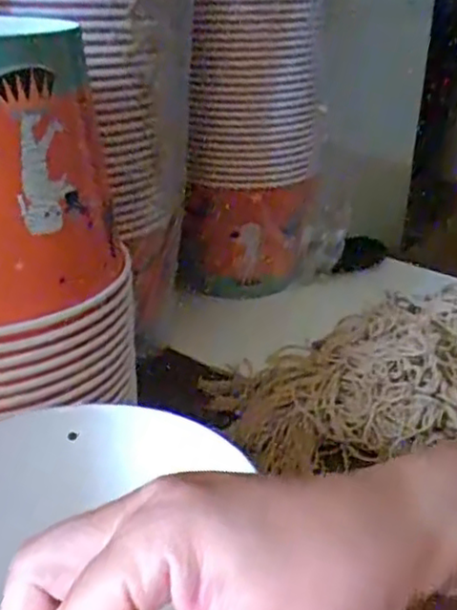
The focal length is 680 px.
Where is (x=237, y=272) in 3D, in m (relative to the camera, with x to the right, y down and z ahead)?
(0.009, -0.035, 0.737)

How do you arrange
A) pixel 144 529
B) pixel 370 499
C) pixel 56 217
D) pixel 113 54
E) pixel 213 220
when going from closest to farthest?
pixel 144 529 → pixel 370 499 → pixel 56 217 → pixel 113 54 → pixel 213 220

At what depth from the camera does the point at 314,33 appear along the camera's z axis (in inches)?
26.10

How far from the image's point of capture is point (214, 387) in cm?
58.6

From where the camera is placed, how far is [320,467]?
500 millimetres

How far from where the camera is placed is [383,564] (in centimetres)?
19.6

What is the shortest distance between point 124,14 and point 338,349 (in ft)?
1.024

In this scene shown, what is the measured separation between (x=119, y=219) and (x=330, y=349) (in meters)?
0.209

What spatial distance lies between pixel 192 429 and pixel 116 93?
11.13 inches

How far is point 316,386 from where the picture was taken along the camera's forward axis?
544 millimetres

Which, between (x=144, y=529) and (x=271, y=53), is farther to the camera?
(x=271, y=53)

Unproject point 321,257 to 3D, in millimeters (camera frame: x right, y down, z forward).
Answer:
(106, -55, 775)

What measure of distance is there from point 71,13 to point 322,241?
39.2cm

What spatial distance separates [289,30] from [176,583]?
1.955 ft

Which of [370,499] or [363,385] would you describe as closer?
[370,499]

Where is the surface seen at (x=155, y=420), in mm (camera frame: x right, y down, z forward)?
(-35, 57, 335)

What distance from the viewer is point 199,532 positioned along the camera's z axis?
184 millimetres

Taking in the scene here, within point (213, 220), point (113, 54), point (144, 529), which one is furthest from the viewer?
point (213, 220)

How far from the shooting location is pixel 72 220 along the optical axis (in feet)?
1.131

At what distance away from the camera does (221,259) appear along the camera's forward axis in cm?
72.1

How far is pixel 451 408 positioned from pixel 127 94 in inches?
13.21

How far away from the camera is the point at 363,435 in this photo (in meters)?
0.513

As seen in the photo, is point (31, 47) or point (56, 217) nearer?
point (31, 47)
